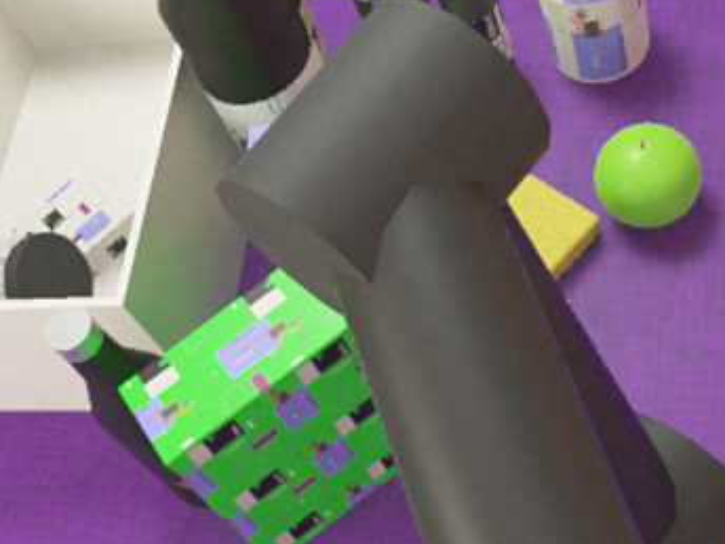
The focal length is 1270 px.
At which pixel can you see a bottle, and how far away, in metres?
(230, 15), 0.838 metres

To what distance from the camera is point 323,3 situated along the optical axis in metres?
1.154

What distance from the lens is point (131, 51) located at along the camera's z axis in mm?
1187

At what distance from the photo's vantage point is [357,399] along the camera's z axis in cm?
80.9

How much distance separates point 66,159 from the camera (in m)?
1.141

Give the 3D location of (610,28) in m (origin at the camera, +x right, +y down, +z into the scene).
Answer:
(0.188, -0.185, 0.965)

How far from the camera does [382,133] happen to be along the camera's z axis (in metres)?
0.437

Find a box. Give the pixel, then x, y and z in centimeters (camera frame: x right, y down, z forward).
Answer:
[85, 218], at (-23.2, -4.5, 105.8)

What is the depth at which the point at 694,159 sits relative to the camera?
90.8 centimetres

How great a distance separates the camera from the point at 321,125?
0.442 meters

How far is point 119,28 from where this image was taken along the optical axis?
3.862 feet
